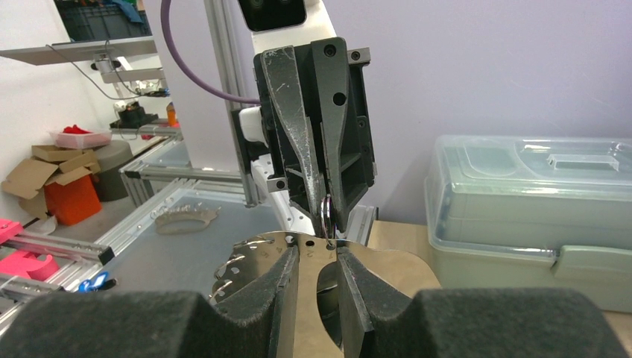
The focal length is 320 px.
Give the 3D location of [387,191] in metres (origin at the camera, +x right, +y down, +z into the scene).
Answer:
(0.150, 0.018, 0.740)

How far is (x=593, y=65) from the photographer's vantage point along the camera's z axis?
1.688 ft

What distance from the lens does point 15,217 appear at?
6.680 ft

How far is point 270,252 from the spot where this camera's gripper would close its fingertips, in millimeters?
26

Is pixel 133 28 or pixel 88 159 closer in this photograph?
pixel 88 159

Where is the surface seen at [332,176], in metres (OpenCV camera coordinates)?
(0.006, -0.004, 0.167)

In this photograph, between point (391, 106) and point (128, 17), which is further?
point (128, 17)

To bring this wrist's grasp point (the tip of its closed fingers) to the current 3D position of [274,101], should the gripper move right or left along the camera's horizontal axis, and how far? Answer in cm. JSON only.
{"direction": "left", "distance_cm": 2.7}

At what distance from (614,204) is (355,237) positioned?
41.9 centimetres

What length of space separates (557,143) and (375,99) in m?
0.320

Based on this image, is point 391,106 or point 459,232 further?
point 391,106

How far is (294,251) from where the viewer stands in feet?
0.425

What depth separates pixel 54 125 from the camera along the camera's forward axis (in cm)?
227.5

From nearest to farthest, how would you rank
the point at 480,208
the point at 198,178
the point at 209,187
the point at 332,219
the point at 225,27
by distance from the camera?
the point at 332,219 → the point at 480,208 → the point at 225,27 → the point at 209,187 → the point at 198,178

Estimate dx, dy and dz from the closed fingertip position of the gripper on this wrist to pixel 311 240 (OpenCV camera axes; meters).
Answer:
(-0.003, 0.001, 0.008)

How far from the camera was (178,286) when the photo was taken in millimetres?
595

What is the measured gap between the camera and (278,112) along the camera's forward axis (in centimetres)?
19.3

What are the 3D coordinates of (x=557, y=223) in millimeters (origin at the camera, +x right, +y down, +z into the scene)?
(318, 54, 434)

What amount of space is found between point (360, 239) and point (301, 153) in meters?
0.523

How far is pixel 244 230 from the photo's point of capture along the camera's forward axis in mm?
727

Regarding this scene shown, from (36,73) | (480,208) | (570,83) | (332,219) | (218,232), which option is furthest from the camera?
(36,73)

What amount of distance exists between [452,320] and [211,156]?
3.474 ft

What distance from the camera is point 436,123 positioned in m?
0.633

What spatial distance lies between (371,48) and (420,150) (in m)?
0.225

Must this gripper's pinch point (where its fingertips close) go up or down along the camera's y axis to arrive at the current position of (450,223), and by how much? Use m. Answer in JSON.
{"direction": "down", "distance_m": 0.033}

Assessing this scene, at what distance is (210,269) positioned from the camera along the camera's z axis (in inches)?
24.72

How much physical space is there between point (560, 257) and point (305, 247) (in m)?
0.441
